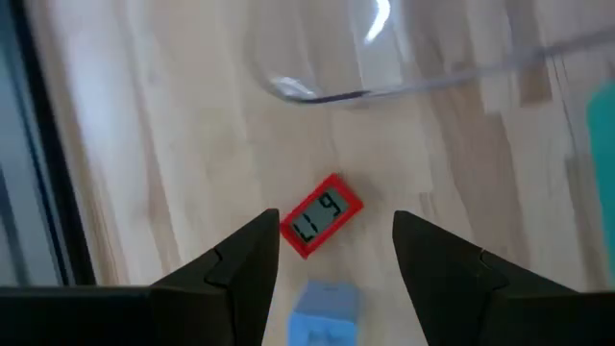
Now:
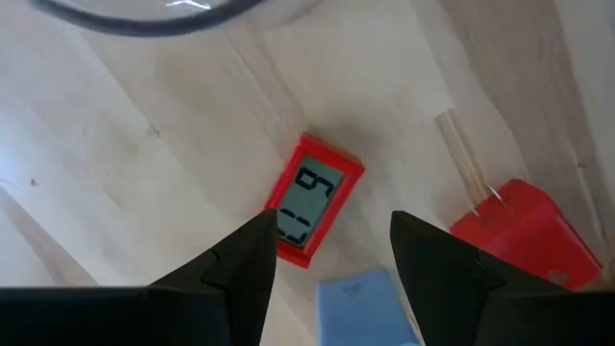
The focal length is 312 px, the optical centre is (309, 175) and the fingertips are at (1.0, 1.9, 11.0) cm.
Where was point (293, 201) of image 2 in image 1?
[312, 211]
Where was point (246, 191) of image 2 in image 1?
[286, 197]
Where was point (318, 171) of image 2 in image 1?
[334, 198]
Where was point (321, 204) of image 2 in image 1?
[328, 220]
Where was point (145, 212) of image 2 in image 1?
[221, 189]
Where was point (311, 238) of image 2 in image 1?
[314, 241]
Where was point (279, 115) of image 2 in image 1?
[323, 159]
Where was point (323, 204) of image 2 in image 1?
[330, 220]
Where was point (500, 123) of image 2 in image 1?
[463, 211]
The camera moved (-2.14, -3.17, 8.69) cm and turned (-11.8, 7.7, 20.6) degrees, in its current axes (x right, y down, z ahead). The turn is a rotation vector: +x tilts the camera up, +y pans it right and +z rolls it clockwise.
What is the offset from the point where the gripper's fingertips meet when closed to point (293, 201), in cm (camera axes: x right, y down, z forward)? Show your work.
In image 1: (312, 211)
Lens distortion: small
Corrected for the turn = (312, 211) rotated by (11.8, -7.7, -20.6) degrees = (272, 152)
Parallax in y = 152 − 201 = -49 px
Pixels from centre = 152 − 175 = -23 px
Depth = (focal length × move down − pixels from centre × move ahead) ÷ parallax = (312 × (-3.17) − (-23) × 8.69) ÷ (-49) = (-989.04 − (-199.87)) ÷ (-49) = -789.17 ÷ (-49) = 16.1 cm
Right of the camera = (x − centre x) × depth ÷ focal length = (293 − 309) × 16.1 ÷ 312 = -0.8 cm
Down from the camera = (y − centre y) × depth ÷ focal length = (201 − 175) × 16.1 ÷ 312 = 1.3 cm
Offset = (right, down, depth) − fingertips = (-0.8, 1.3, 16.1) − (1.0, 1.9, 11.0) = (-1.8, -0.6, 5.1) cm
Between the fingers? no
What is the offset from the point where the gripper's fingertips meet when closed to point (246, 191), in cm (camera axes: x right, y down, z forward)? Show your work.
In image 1: (286, 197)
Lens distortion: small
Corrected for the turn = (286, 197) rotated by (11.8, -7.7, -20.6) degrees = (242, 148)
Parallax in y = 148 − 191 = -43 px
Pixels from centre = 148 − 175 = -27 px
Depth = (focal length × move down − pixels from centre × move ahead) ÷ parallax = (312 × (-3.17) − (-27) × 8.69) ÷ (-43) = (-989.04 − (-234.63)) ÷ (-43) = -754.41 ÷ (-43) = 17.5 cm
Right of the camera = (x − centre x) × depth ÷ focal length = (246 − 309) × 17.5 ÷ 312 = -3.5 cm
Down from the camera = (y − centre y) × depth ÷ focal length = (191 − 175) × 17.5 ÷ 312 = 0.9 cm
Offset = (right, down, depth) − fingertips = (-3.5, 0.9, 17.5) − (1.0, 1.9, 11.0) = (-4.5, -1.0, 6.5) cm
Between the fingers? no
